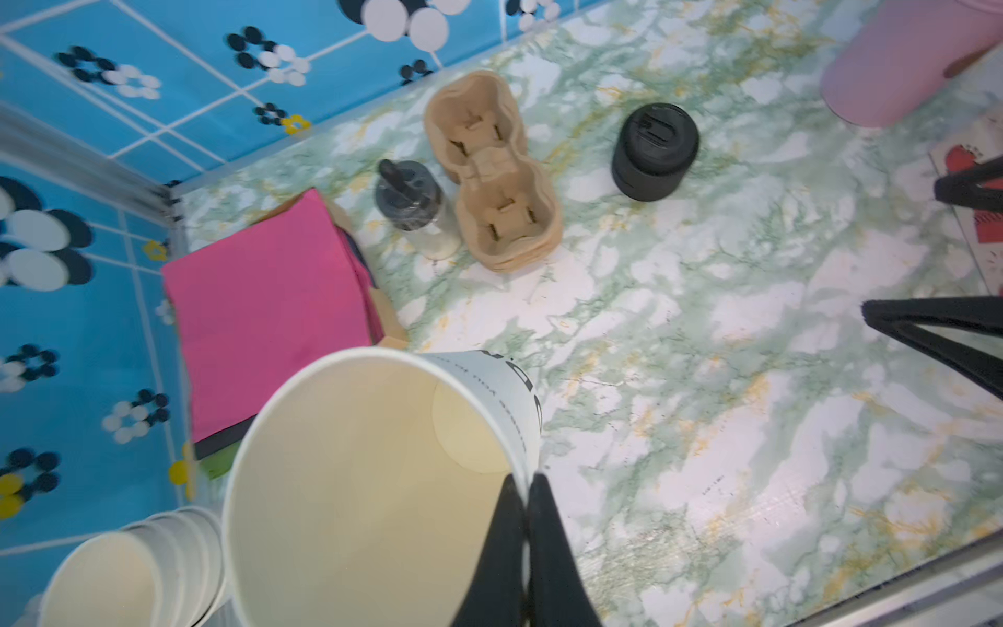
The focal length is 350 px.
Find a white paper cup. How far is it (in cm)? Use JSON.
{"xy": [384, 549], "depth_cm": 12.7}
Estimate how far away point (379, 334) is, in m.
0.37
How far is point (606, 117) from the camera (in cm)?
47.0
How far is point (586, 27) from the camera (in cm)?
50.8
